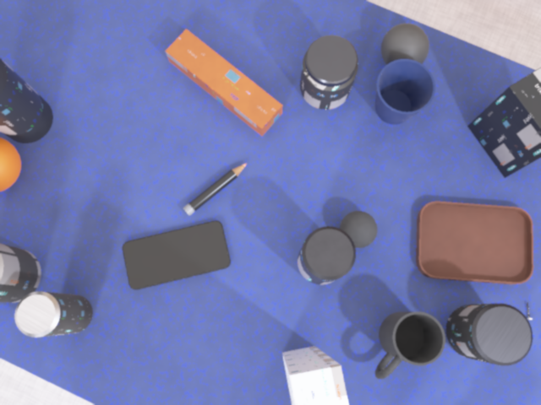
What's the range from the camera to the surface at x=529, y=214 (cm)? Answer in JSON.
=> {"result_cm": 81.7}
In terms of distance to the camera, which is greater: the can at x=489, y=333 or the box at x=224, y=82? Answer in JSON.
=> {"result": "box"}
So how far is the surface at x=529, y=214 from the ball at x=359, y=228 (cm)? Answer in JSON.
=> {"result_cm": 26.2}
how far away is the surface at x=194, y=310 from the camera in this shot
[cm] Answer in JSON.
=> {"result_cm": 79.0}
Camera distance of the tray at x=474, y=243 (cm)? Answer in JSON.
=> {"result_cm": 80.6}
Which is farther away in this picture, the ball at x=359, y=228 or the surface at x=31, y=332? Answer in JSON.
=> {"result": "ball at x=359, y=228"}
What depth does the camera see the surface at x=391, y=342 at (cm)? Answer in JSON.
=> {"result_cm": 70.3}
